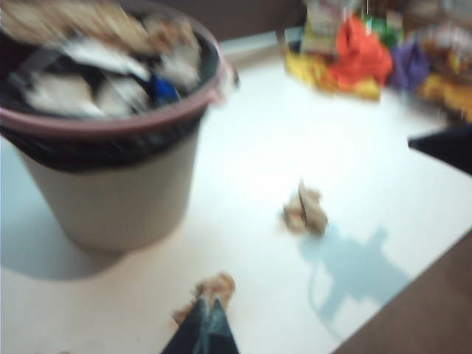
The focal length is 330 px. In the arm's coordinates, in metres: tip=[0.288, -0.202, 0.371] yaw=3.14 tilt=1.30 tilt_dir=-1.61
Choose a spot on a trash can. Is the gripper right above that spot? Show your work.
Trash can: at (113, 178)
Spot straight below the gripper: below the image
Offset right in the image ≈ -0.098 m
Offset up in the image ≈ 0.190 m
Image right, in the arm's axes = (cos(yaw), sin(yaw)) = (cos(3.14), sin(3.14)) = (-1.000, 0.002)
Image up, in the arm's axes = (-sin(yaw), cos(yaw)) = (-0.002, -1.000)
Move = offset right × image right + offset up × image up = -0.098 × (-1.000, 0.002) + 0.190 × (-0.002, -1.000) = (0.098, -0.190) m
New position = tip + move = (0.288, -0.202) + (0.098, -0.190) = (0.386, -0.392) m
Distance to move = √(0.098² + (-0.190)²) = 0.214 m
Lined up (within 0.02 m)? 0.214 ≥ 0.02, so no
